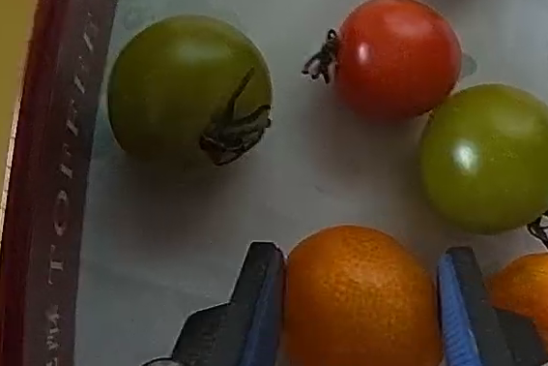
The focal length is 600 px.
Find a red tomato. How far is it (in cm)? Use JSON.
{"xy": [395, 59], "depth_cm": 13.7}
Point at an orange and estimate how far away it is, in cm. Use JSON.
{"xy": [358, 325], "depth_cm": 11.0}
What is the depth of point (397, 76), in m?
0.138
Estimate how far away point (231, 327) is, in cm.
8.9
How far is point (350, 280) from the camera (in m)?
0.113
